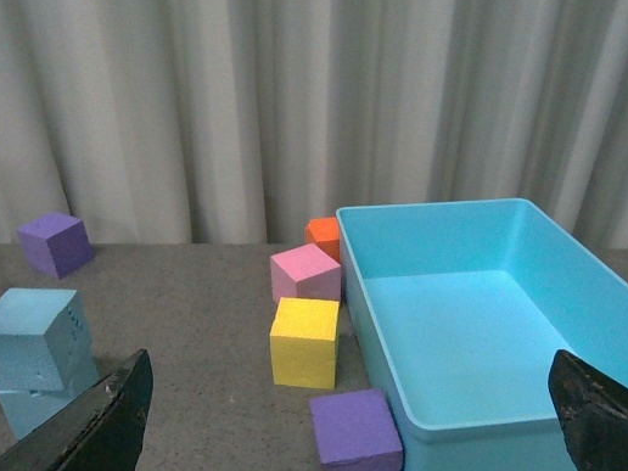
1. Which sits in front relative to the camera, the surface at (61, 327) or the surface at (375, 291)?
It looks like the surface at (61, 327) is nearer.
2. Which sits in front relative to the camera, the surface at (352, 177) or the surface at (237, 314)?
It looks like the surface at (237, 314) is nearer.
3. Which sits in front relative to the camera, the bin at pixel (495, 320) or the surface at (54, 184)?
It looks like the bin at pixel (495, 320) is nearer.
4. Estimate the camera's range to the surface at (244, 101). Give it in m.
It's roughly 0.622 meters from the lens.
